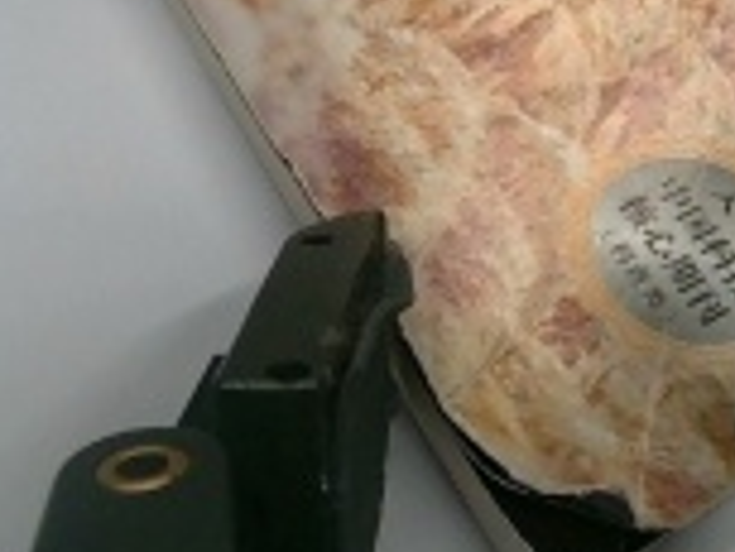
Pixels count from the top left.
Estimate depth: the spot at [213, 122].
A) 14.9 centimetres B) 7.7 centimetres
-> A) 14.9 centimetres
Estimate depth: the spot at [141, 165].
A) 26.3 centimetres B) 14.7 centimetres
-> B) 14.7 centimetres
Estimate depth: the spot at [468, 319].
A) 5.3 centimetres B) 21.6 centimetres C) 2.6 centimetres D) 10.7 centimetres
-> D) 10.7 centimetres
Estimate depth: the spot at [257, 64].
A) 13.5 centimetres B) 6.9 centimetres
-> A) 13.5 centimetres
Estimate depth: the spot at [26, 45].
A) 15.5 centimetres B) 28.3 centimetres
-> A) 15.5 centimetres
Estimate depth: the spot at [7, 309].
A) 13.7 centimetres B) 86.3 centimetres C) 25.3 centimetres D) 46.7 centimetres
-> A) 13.7 centimetres
